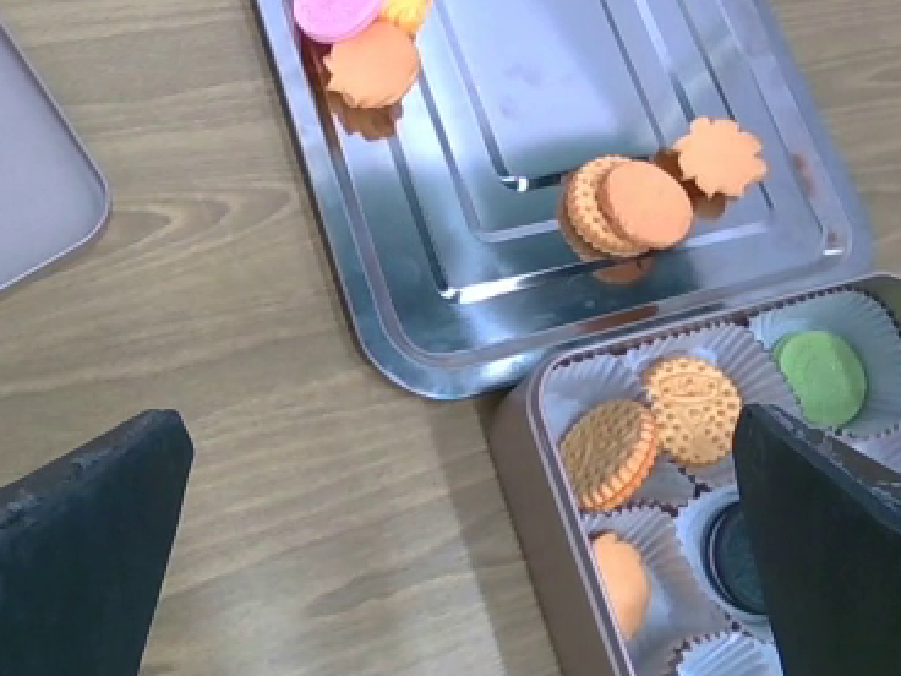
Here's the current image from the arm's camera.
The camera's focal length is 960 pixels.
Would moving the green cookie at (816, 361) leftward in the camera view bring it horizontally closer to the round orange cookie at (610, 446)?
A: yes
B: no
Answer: A
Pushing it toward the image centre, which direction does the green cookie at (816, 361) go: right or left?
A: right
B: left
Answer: B
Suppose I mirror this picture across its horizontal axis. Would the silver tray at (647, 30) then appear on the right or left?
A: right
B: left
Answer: A
